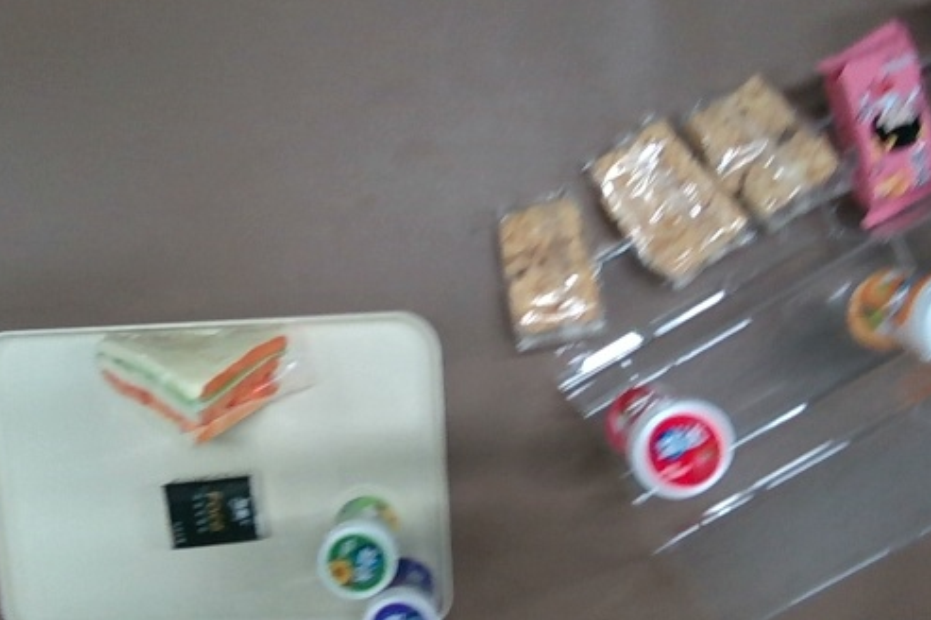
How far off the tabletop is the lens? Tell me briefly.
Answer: It's 58 centimeters up.
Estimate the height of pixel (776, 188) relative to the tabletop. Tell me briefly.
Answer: It's 6 centimeters up.
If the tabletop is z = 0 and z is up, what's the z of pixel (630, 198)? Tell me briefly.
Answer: It's 3 centimeters up.
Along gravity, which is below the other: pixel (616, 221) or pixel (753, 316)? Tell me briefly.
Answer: Pixel (753, 316) is lower.
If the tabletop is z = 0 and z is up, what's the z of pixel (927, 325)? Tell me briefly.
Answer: It's 17 centimeters up.
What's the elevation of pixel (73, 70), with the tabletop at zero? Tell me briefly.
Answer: It's 0 centimeters up.
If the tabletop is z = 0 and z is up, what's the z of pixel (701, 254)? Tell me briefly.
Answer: It's 5 centimeters up.
